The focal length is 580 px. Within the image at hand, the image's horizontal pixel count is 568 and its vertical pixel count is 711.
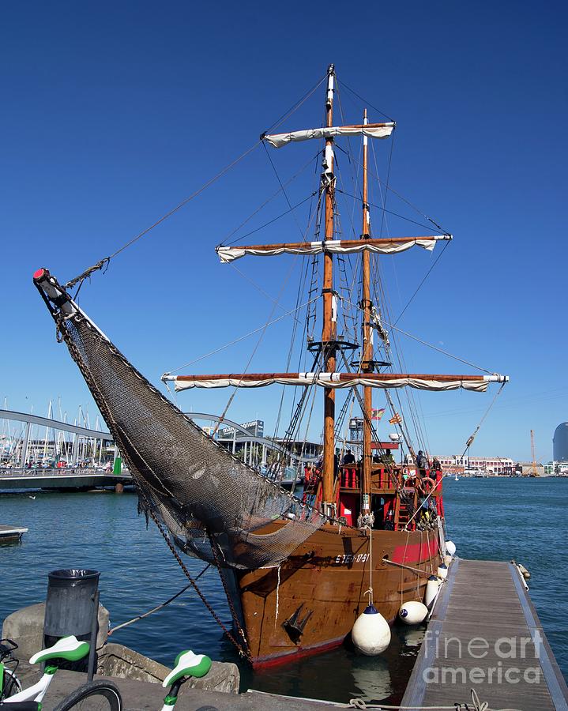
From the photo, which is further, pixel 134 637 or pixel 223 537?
pixel 134 637

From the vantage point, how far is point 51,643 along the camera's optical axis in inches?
332

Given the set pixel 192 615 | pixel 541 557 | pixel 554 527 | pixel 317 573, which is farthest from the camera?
pixel 554 527

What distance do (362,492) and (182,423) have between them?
29.8 ft

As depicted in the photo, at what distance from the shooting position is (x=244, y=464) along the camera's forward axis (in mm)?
10789

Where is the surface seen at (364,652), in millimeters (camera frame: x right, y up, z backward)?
(1971, -7277, -14102)

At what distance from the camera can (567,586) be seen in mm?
24891

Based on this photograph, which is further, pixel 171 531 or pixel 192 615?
pixel 192 615

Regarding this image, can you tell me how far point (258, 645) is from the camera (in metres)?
13.3

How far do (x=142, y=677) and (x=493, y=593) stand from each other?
12.5 meters

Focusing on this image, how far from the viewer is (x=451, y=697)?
9820mm

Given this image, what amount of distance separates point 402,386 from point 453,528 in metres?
33.6

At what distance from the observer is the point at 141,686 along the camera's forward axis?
26.1 ft

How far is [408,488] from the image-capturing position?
808 inches

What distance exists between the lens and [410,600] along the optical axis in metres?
17.7

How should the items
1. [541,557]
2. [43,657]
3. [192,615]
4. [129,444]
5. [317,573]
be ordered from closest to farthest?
1. [43,657]
2. [129,444]
3. [317,573]
4. [192,615]
5. [541,557]

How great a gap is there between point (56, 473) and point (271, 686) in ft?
224

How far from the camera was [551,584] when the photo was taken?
25203 millimetres

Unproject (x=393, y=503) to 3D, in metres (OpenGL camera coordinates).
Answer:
(3.73, -5.04, -19.59)

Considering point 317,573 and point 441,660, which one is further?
point 317,573

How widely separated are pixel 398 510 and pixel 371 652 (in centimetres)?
523

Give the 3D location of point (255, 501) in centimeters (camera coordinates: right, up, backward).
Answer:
(-56, -286, -1131)

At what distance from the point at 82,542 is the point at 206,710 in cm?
2779
